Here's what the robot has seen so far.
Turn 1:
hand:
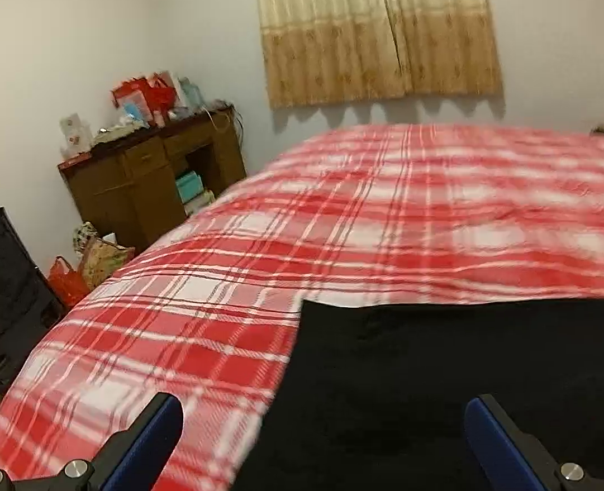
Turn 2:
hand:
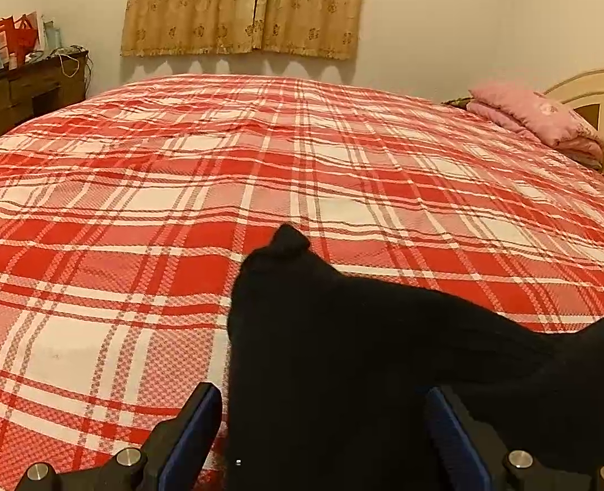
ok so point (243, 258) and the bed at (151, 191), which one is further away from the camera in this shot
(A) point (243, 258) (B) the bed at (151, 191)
B
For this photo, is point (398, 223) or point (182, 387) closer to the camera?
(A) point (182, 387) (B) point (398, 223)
A
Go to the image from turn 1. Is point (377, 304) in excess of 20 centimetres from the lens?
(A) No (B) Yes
B
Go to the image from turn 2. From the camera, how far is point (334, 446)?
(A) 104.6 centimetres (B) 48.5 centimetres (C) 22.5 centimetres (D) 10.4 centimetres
D
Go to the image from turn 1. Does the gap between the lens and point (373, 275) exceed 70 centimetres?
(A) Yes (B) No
B
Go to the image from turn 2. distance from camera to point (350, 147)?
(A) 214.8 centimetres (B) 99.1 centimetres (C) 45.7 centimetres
C
